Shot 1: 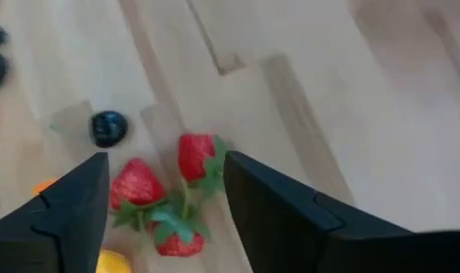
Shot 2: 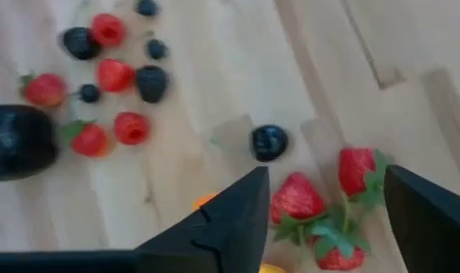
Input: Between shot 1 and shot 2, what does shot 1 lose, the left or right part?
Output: Left
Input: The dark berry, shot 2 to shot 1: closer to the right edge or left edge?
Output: Left edge
